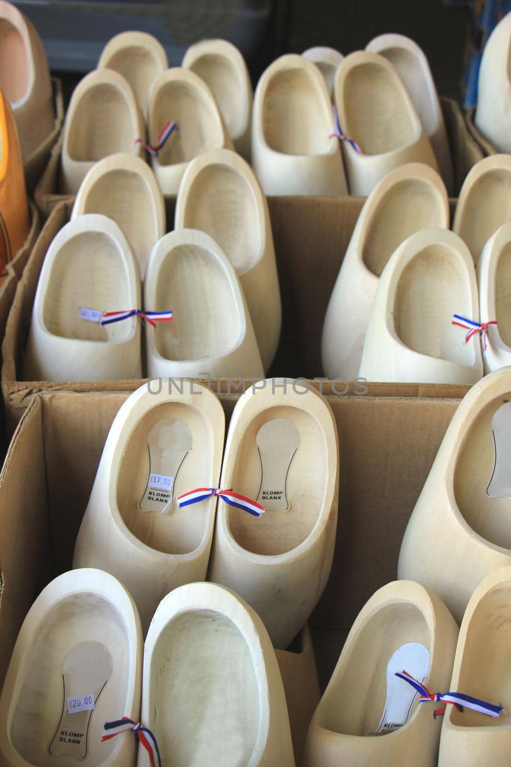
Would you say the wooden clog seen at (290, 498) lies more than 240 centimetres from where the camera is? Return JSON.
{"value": false}
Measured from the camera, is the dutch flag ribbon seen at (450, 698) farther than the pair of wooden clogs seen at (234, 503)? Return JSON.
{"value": false}
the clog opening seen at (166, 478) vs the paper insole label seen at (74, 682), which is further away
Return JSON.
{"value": "clog opening"}
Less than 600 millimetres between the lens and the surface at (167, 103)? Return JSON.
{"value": false}
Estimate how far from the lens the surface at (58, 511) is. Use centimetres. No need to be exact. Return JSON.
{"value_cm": 103}
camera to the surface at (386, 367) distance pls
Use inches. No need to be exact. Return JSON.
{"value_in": 42}
